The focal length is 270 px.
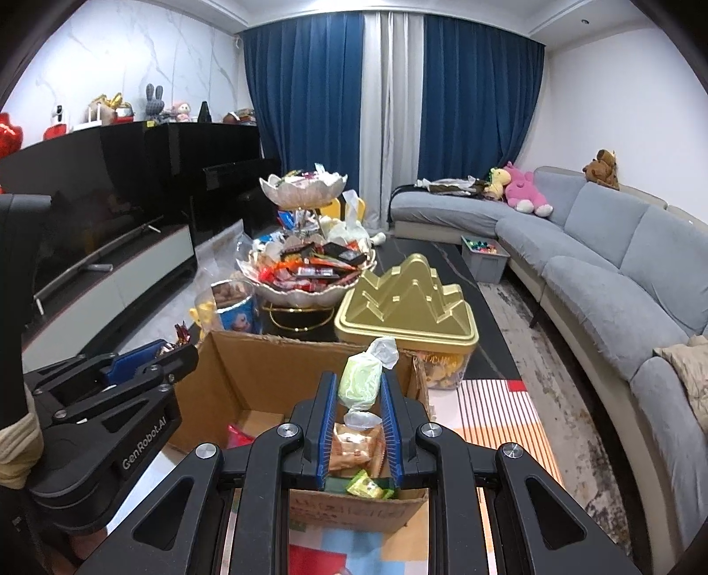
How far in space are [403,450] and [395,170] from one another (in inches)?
104.23

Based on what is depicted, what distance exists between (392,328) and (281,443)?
305mm

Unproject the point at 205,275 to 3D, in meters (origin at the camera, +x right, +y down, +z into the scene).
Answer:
(-0.315, -0.059, 0.499)

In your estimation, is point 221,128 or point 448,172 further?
point 448,172

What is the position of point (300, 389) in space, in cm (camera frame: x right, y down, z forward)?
(-6.8, 10.0, 30.5)

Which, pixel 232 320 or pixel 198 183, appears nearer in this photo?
pixel 232 320

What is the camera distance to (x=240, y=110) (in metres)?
1.985

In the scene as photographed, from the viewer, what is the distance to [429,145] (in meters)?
2.190

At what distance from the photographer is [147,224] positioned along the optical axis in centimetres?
130.4

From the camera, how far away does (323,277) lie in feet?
1.606

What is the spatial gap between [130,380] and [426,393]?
209 millimetres

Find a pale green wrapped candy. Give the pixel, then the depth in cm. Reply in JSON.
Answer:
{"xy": [361, 384], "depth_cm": 11.9}

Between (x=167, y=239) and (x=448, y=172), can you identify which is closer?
(x=167, y=239)

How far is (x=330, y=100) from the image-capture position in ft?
6.517

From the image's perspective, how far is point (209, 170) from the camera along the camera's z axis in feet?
4.352

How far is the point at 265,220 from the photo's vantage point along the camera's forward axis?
7.358 feet

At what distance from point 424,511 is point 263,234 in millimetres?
2381

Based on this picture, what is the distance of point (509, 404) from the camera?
370 mm
